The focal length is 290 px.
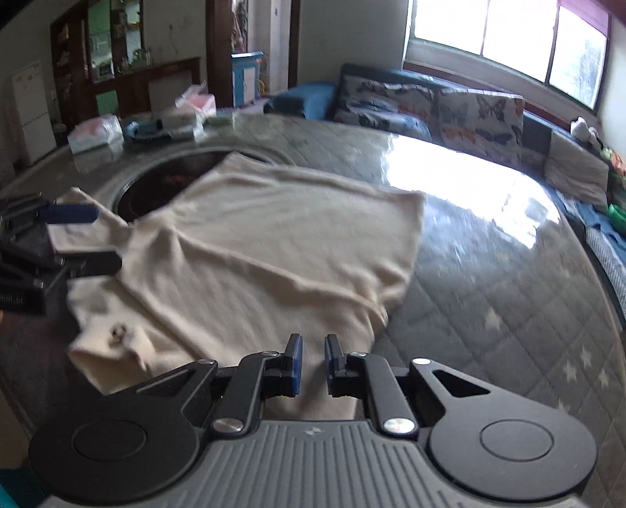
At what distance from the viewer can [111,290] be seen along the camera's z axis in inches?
7.90

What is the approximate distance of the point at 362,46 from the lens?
155.6cm

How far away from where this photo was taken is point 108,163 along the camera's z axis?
16.52 inches

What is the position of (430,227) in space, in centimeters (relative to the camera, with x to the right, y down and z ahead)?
(13.0, -4.9, 30.6)

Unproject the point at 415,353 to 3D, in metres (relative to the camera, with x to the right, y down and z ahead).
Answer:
(0.072, 0.058, 0.192)

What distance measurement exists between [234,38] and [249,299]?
4058mm

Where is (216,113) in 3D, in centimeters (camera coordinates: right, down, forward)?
(-22.0, -35.7, 56.2)

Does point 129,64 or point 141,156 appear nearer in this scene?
point 141,156

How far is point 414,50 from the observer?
1858 millimetres

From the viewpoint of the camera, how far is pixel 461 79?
1674 millimetres

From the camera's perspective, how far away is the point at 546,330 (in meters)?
0.21

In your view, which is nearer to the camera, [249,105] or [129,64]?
[129,64]

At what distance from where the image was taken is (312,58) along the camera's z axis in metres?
1.71

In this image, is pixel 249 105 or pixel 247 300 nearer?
pixel 247 300

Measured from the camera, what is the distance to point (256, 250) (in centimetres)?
25.1

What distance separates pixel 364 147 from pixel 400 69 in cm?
173.0

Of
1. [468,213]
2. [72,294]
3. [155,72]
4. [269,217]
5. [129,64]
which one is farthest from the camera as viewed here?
[129,64]

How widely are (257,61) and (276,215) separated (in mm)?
3654

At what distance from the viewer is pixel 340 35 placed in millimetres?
1538

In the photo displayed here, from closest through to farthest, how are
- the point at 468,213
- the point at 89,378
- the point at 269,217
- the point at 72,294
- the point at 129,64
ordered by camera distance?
the point at 89,378, the point at 72,294, the point at 269,217, the point at 468,213, the point at 129,64

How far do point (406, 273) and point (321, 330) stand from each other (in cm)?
9.2

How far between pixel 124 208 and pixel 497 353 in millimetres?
442

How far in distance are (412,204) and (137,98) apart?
8.504 ft
